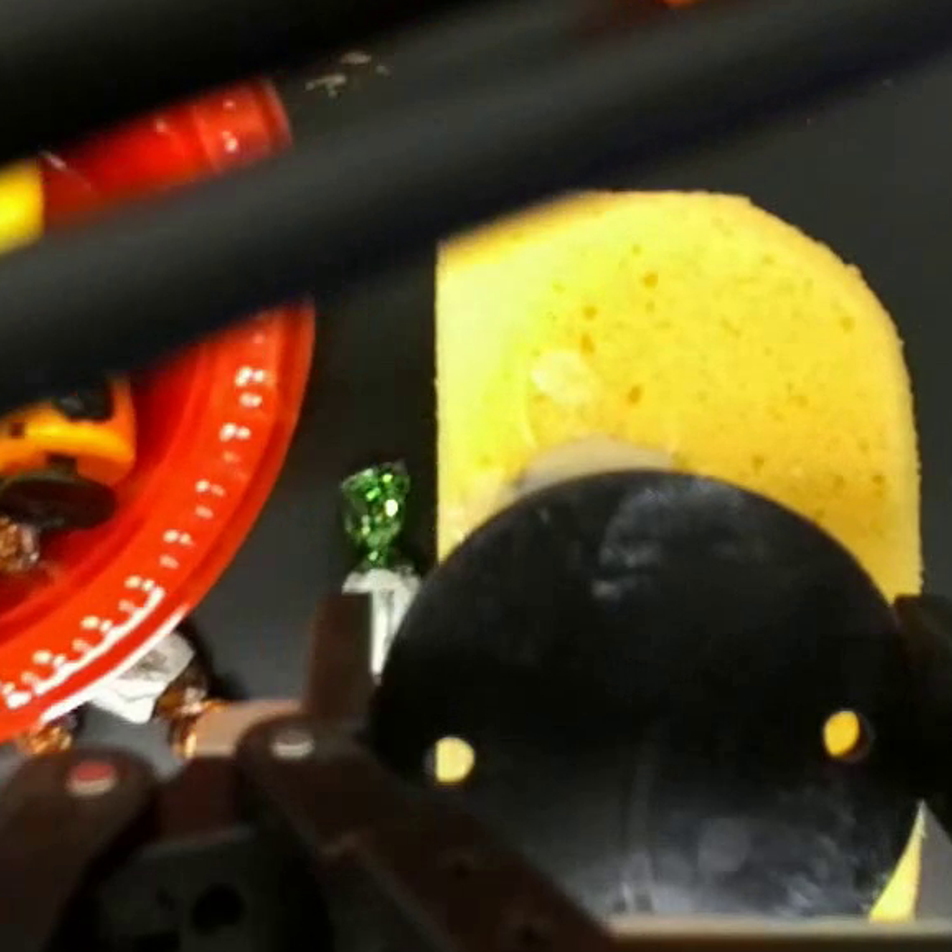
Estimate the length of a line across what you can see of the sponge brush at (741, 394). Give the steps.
Real span ≈ 6.6 cm
Opposite edges: (436, 394), (911, 394)
Apparent span = 911 - 436 = 475 px
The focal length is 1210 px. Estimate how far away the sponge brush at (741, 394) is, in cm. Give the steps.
Depth = focal length · real span / apparent span = 1210 · 6.6 / 475 = 16.8 cm
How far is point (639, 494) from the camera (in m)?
0.146
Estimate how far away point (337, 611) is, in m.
0.151
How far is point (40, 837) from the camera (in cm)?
10.3
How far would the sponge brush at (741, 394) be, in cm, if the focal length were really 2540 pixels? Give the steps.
Depth = focal length · real span / apparent span = 2540 · 6.6 / 475 = 35.3 cm
